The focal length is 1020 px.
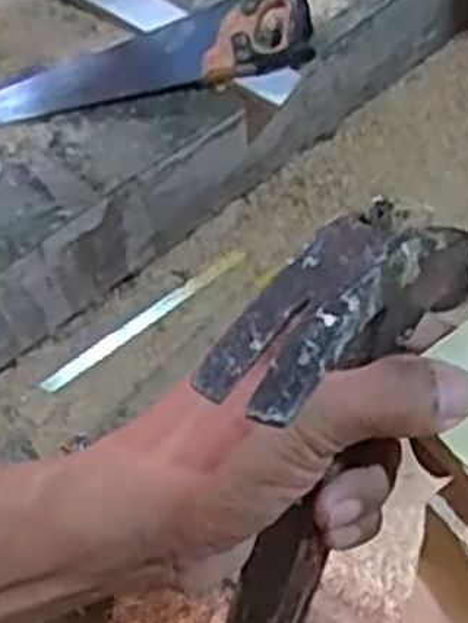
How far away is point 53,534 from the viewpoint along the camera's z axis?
302 millimetres

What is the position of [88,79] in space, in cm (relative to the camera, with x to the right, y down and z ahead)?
(-17.9, -28.2, 134.8)

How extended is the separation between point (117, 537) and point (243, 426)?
53mm

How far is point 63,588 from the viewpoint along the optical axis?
1.013 ft

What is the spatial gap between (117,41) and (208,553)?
1138mm

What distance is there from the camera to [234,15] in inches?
52.46

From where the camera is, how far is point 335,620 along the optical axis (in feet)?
4.391

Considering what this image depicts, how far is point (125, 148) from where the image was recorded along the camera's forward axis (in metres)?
1.305

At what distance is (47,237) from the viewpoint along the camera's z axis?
128.6 cm

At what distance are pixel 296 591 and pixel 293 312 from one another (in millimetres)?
111

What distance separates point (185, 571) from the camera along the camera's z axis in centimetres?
31.6

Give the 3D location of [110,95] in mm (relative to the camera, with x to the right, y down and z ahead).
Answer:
(-151, -261, 1335)

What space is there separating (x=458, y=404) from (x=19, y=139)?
109.8 cm

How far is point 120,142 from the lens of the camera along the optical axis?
1309 millimetres

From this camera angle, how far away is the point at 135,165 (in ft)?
4.251

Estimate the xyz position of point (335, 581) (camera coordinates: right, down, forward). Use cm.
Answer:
(13.8, 36.8, 135.2)
